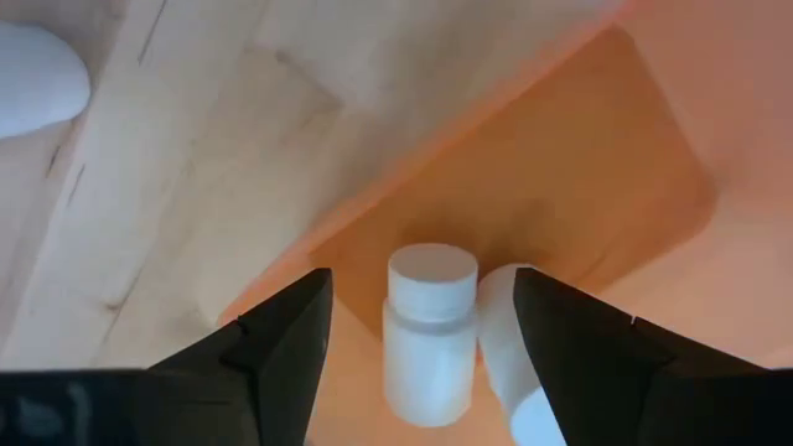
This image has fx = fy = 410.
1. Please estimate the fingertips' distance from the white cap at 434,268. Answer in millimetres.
46 millimetres
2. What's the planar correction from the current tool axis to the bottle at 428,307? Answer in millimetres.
right 3 millimetres and down 26 millimetres
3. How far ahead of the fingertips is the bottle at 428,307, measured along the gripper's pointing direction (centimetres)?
3 centimetres
